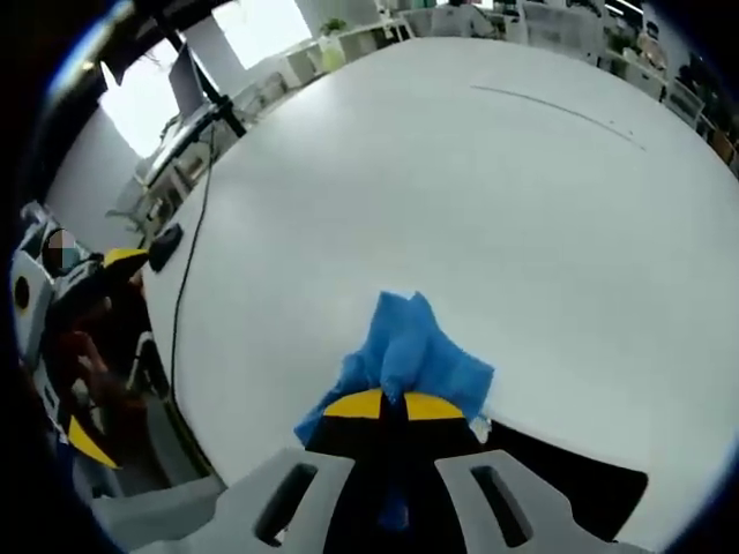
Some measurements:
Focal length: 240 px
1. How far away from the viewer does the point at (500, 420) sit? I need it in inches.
4.3 inches.
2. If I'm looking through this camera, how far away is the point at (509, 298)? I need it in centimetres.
13.8 centimetres.
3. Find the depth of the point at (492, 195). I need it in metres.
0.174 metres.
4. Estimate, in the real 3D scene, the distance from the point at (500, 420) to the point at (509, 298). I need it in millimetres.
75 millimetres.
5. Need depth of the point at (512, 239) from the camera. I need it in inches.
6.0 inches.
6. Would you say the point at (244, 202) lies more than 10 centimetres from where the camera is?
Yep.
